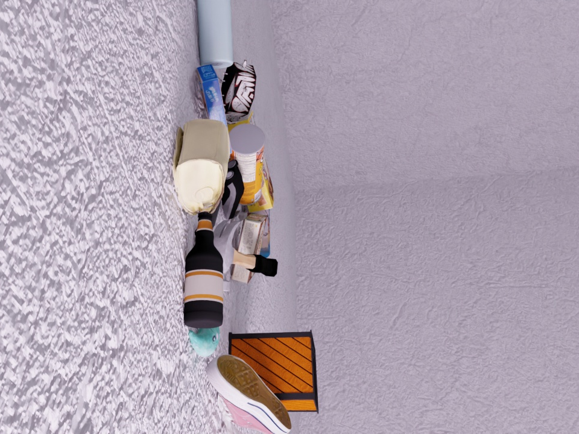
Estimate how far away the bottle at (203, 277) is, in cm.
85.7
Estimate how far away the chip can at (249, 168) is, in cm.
120.0
